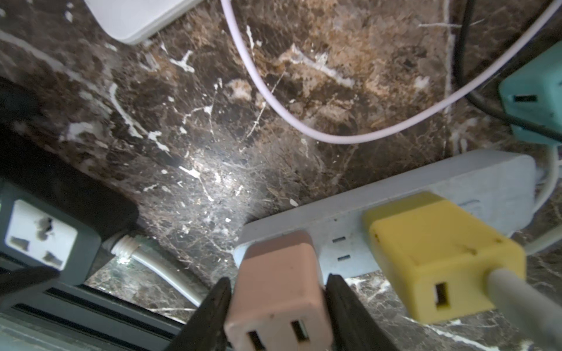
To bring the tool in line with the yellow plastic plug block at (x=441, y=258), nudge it right.
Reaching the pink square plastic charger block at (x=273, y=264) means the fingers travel 0 centimetres left, 1 centimetre up and 0 centimetres forward.
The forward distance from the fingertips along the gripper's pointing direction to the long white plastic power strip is 3 centimetres.
